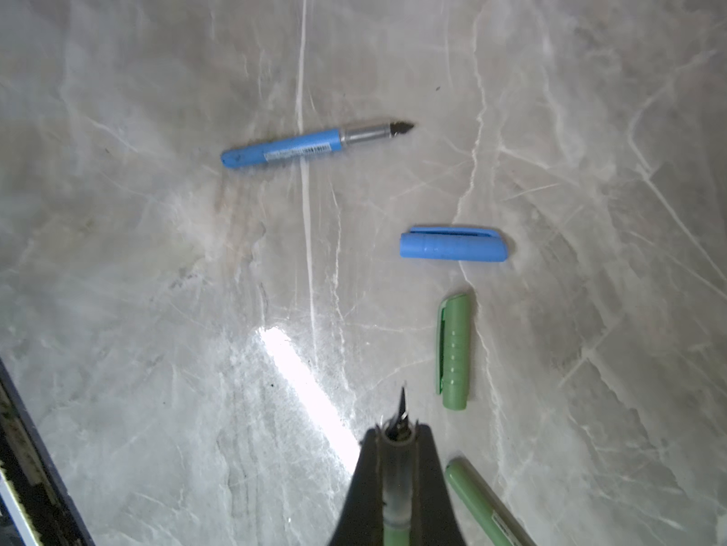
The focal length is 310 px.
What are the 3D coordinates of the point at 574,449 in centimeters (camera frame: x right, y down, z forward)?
(11.3, 8.8, 15.4)

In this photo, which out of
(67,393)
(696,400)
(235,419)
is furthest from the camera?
(67,393)

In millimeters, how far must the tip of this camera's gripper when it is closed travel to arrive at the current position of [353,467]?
107

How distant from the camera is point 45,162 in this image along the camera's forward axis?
249 mm

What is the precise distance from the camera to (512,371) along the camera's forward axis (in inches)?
6.43

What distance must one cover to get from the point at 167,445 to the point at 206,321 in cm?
8.1

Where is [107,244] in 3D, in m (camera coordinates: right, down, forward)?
(-0.179, -0.019, 0.233)

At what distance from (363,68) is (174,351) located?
0.693 ft

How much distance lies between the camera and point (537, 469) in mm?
159

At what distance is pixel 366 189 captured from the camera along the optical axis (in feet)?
0.614

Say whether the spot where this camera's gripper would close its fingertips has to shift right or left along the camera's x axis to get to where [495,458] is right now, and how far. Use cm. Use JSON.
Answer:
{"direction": "right", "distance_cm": 6.6}

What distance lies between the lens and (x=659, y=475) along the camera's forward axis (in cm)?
14.4

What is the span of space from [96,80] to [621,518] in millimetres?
422

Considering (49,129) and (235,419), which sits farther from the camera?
(49,129)

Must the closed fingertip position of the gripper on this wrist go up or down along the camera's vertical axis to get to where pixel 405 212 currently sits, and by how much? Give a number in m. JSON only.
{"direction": "up", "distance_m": 0.084}

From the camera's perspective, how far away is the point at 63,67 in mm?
248

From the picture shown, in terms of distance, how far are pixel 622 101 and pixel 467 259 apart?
0.378ft

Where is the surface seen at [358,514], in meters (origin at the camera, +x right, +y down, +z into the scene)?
(-0.001, 0.046, 0.063)

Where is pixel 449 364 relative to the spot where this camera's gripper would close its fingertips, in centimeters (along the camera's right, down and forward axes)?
(4.0, -0.3, 6.9)

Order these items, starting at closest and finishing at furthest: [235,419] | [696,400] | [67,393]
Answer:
[696,400] → [235,419] → [67,393]

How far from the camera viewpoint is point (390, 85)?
18.6 centimetres

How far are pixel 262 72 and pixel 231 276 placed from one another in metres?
0.127

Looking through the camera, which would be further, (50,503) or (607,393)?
(50,503)

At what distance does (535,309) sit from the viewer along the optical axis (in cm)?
16.1

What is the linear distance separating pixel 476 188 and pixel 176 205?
0.197 metres

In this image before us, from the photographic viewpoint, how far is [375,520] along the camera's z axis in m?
0.062

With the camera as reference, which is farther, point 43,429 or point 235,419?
point 43,429
